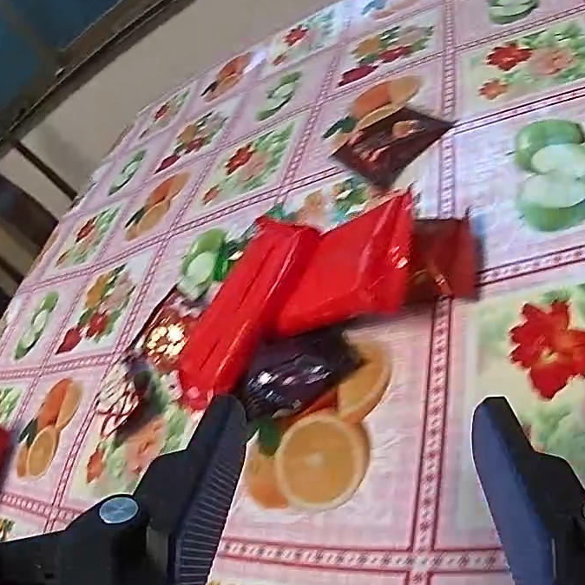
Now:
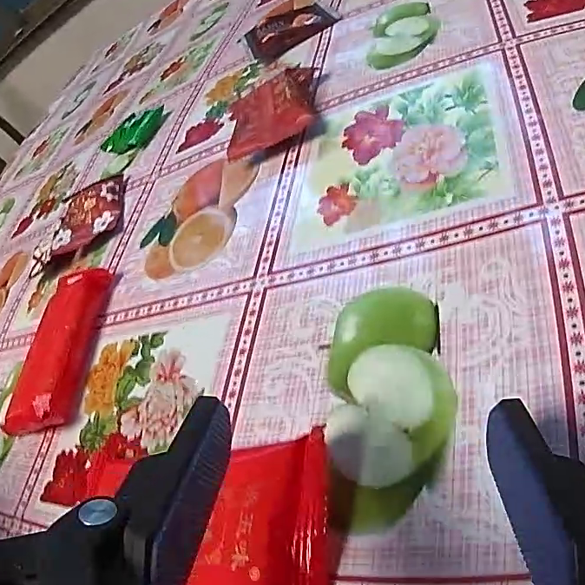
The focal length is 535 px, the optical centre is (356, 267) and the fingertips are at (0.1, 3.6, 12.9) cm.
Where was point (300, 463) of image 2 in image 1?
out of view
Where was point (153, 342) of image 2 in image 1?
out of view
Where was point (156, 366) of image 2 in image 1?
out of view
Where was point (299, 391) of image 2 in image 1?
out of view
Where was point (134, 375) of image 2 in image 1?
out of view
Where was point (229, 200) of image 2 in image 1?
[355, 410]
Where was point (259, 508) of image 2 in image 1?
out of view
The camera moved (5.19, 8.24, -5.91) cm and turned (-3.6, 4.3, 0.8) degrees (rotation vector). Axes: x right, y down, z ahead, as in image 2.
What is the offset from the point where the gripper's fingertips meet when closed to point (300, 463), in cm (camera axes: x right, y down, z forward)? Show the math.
Same point in image 1: out of view, so can't triangulate
Depth ≈ 14.6 cm
Right of the camera ≈ -1.6 cm
Down from the camera ≈ 5.6 cm
From the fingertips = (right, down, depth) − fingertips = (-1.6, 5.6, 14.6) − (0.1, 3.6, 12.9) = (-1.7, 2.0, 1.7) cm
If I closed now, would that point be between the fingertips? no
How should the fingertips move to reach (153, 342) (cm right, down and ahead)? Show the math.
Same point in image 1: out of view, so can't triangulate
Depth ≈ 23.7 cm
Right of the camera ≈ -9.6 cm
Down from the camera ≈ 3.5 cm
From the fingertips = (right, down, depth) − fingertips = (-9.6, 3.5, 23.7) − (0.1, 3.6, 12.9) = (-9.7, -0.1, 10.8) cm
If I closed now, would that point be between the fingertips? no
